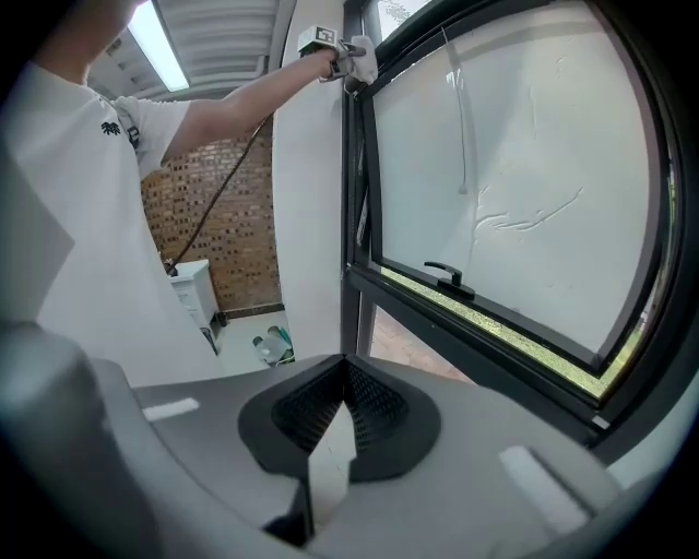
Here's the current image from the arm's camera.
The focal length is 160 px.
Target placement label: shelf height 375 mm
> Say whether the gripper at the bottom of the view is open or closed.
The gripper looks open, with nothing clearly held in it.
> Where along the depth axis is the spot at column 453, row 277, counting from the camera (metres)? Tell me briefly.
Close to 0.363 m.
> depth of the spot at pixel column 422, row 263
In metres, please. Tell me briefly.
Depth: 0.492 m.
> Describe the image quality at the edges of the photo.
The view has strong fisheye distortion, with dark corners around the edges.
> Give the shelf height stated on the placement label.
375 mm
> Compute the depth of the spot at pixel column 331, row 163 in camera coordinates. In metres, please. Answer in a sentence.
It's about 0.552 m away.
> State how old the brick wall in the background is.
The photo can't show how old the brick wall is, so I can't tell.
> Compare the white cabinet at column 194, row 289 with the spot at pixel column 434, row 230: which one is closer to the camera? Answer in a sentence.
That would be the spot at pixel column 434, row 230.
